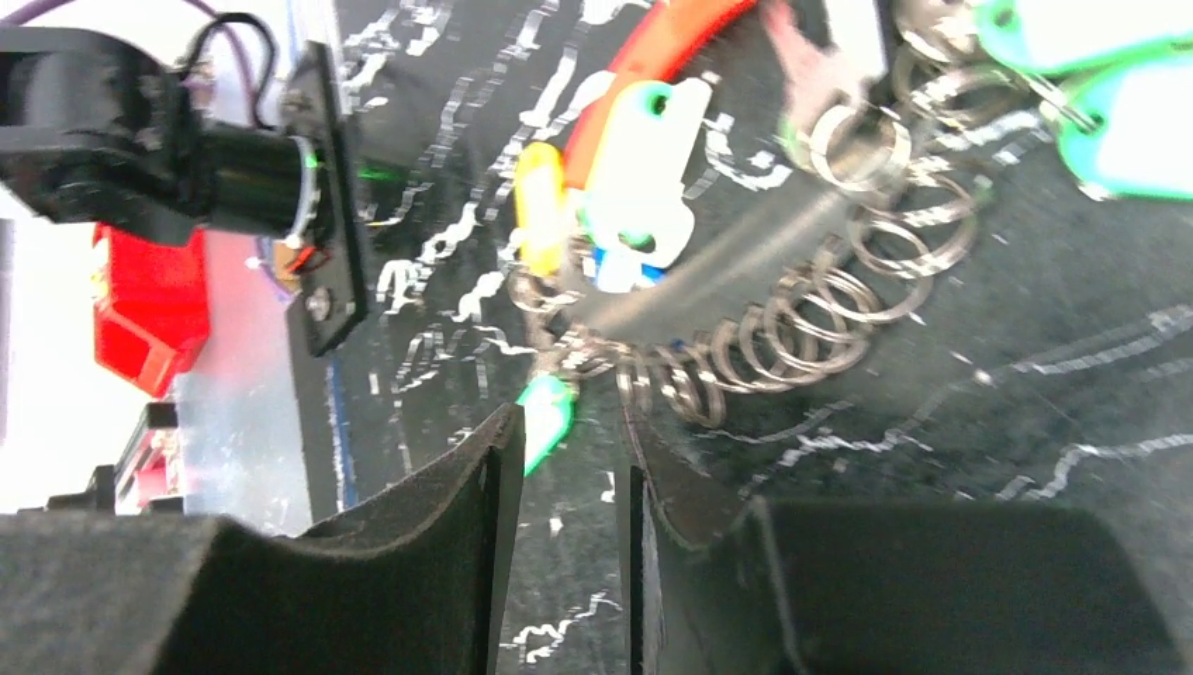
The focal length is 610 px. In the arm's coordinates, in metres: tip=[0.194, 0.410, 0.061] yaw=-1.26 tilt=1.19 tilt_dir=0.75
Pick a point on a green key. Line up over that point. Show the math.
Green key: pixel (1124, 158)
Where the gripper would land: (669, 415)
Error right in the picture ≈ 0.106 m
Error up in the picture ≈ 0.044 m
Picture right, in the arm's axes = (cos(yaw), sin(yaw)) = (cos(-1.26), sin(-1.26)) = (0.306, -0.952)
Picture up, in the arm's axes = (-sin(yaw), cos(yaw)) = (0.952, 0.306)
Move = error right * picture right + error up * picture up = 0.106 * (0.306, -0.952) + 0.044 * (0.952, 0.306) = (0.074, -0.087) m
Goal = tip + move = (0.194, 0.410) + (0.074, -0.087) = (0.268, 0.323) m
Distance to move = sqrt(0.074^2 + (-0.087)^2) = 0.114 m
Lined up before moving (within 0.02 m)? 0.114 >= 0.02, so no
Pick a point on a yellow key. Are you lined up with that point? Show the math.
Yellow key: pixel (540, 200)
Where the gripper would land: (669, 415)
Error right in the picture ≈ -0.047 m
Error up in the picture ≈ 0.075 m
Picture right, in the arm's axes = (cos(yaw), sin(yaw)) = (cos(-1.26), sin(-1.26)) = (0.306, -0.952)
Picture up, in the arm's axes = (-sin(yaw), cos(yaw)) = (0.952, 0.306)
Move = error right * picture right + error up * picture up = -0.047 * (0.306, -0.952) + 0.075 * (0.952, 0.306) = (0.057, 0.068) m
Goal = tip + move = (0.194, 0.410) + (0.057, 0.068) = (0.251, 0.478) m
Distance to move = sqrt(0.057^2 + 0.068^2) = 0.089 m
Lined up (within 0.02 m)? 0.089 >= 0.02, so no
